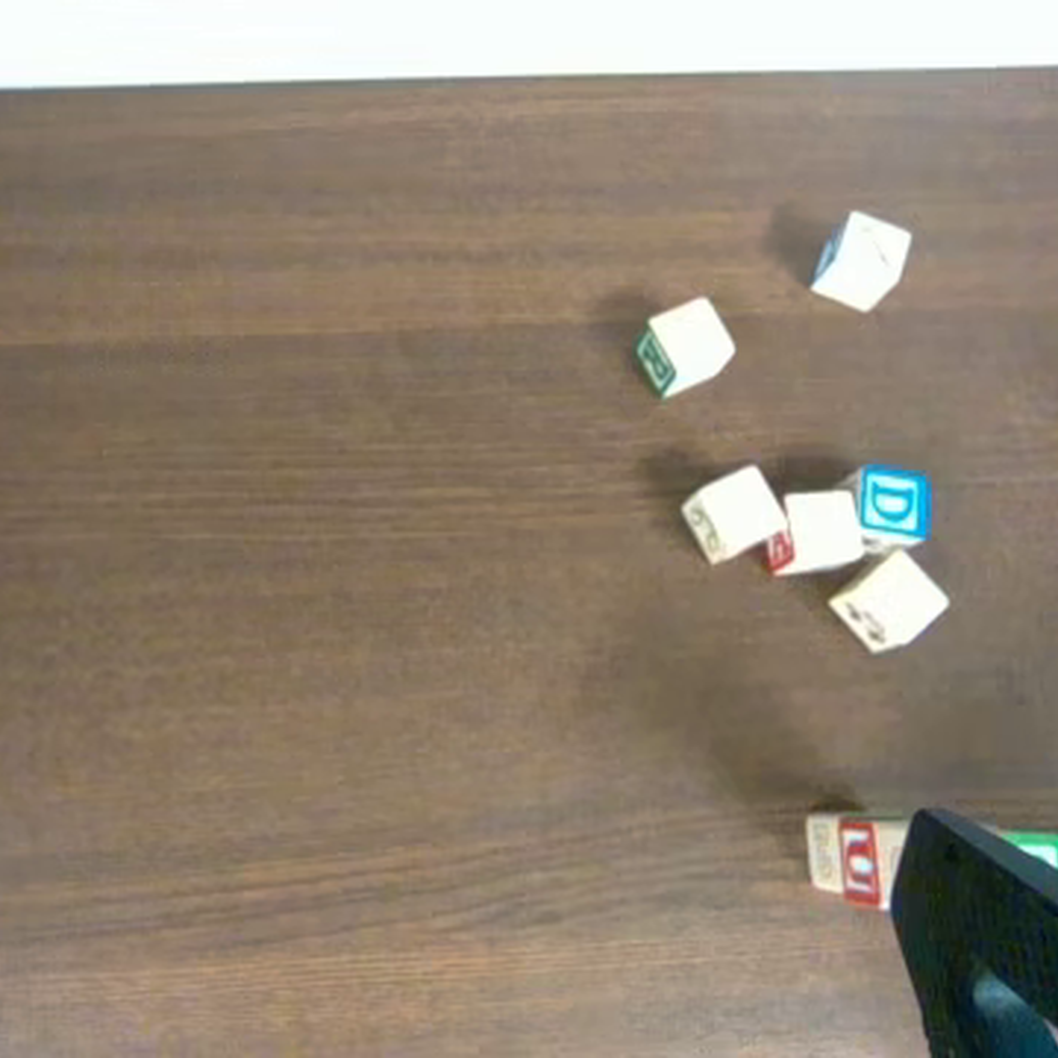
Planning a pinch grasp on the large pale block near (865, 251): how wide is it in centimetres?
~3.7 cm

At what distance from the camera does the large pale block near (865, 251) appear in centimetres?
~45.4 cm

